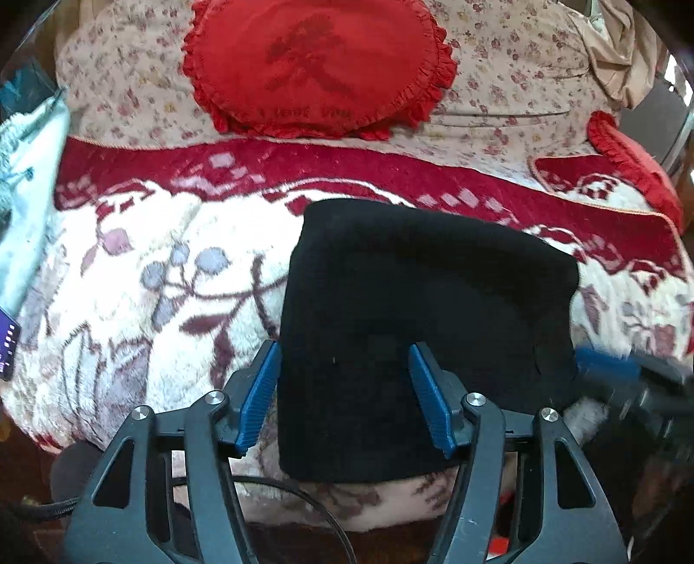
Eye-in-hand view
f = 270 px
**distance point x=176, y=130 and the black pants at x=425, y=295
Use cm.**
The distance is about 50.7 cm.

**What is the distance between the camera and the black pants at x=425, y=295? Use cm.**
Its depth is about 13.7 cm.

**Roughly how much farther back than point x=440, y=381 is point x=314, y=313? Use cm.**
My estimate is 4.2 cm.

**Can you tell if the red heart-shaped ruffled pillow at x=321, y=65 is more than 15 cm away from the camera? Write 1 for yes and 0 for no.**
1

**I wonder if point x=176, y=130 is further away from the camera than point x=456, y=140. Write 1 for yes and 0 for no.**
0

